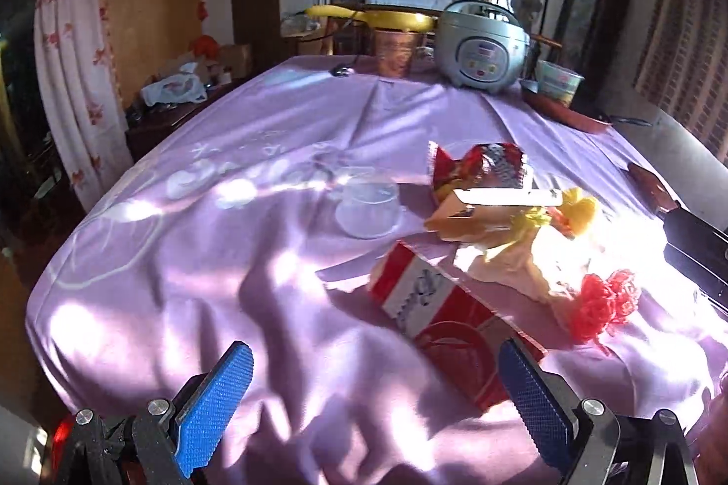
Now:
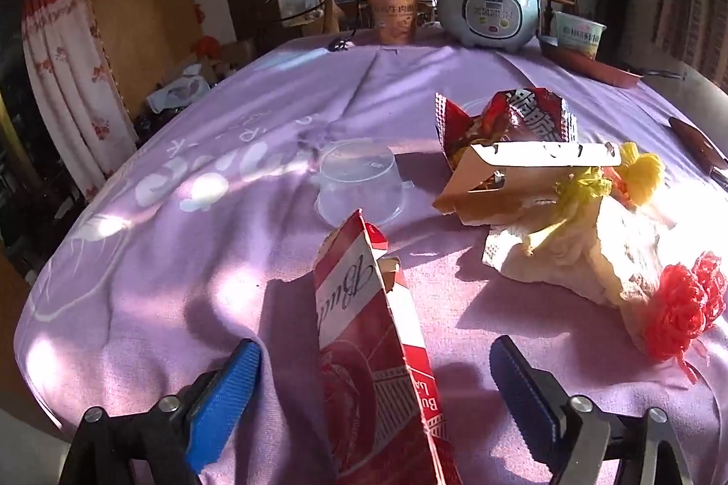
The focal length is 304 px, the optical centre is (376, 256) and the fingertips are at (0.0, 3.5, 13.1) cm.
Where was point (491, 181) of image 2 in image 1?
[464, 211]
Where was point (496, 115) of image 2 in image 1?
[472, 162]
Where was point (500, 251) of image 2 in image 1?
[467, 259]
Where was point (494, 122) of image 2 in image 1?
[470, 167]
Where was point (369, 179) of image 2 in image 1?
[379, 202]
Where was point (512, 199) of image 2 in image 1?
[478, 225]
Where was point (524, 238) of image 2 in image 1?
[484, 251]
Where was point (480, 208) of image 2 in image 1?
[454, 230]
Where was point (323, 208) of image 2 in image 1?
[341, 219]
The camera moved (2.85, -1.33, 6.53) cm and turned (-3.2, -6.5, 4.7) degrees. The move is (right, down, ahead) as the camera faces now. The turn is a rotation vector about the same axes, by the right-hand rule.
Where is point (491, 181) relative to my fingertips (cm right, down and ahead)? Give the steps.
Same point in image 1: (464, 211)
Lens distortion: small
With the camera's turn undone = (464, 211) rotated by (3.2, 6.5, -4.7) degrees = (499, 182)
Disparity in x = 499 - 491 = 8 px, too small to triangulate
Depth ≈ 14.5 cm
Right of the camera ≈ 5.9 cm
Down from the camera ≈ -3.9 cm
Offset = (right, down, depth) - fingertips = (5.9, -3.9, 14.5) - (0.0, 3.5, 13.1) = (5.9, -7.4, 1.4) cm
Between the fingers? no
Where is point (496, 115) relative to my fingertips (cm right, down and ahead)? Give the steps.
Same point in image 1: (472, 162)
Lens distortion: too large to triangulate
Depth ≈ 17.3 cm
Right of the camera ≈ 7.9 cm
Down from the camera ≈ -9.3 cm
Offset = (right, down, depth) - fingertips = (7.9, -9.3, 17.3) - (0.0, 3.5, 13.1) = (7.9, -12.8, 4.2) cm
Between the fingers? no
